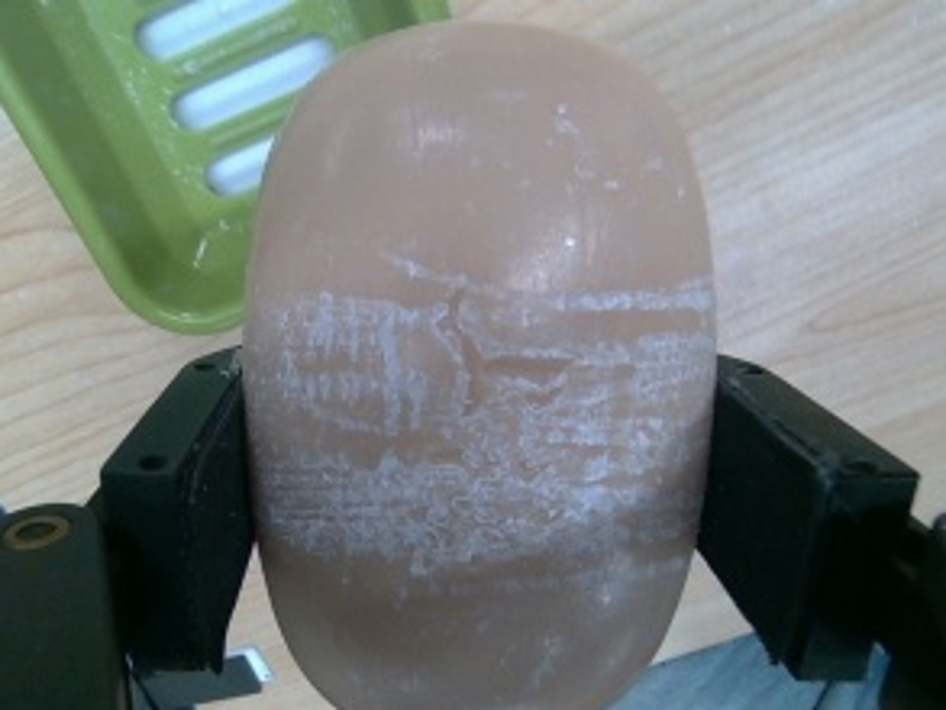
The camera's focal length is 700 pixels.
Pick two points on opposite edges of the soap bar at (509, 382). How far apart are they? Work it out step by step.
Actual span ≈ 5.4 cm
Edges: (246, 382), (711, 382)
Span in the image = 711 - 246 = 465 px
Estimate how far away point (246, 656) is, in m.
0.275
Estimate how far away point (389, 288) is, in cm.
7.2
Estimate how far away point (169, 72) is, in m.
0.171
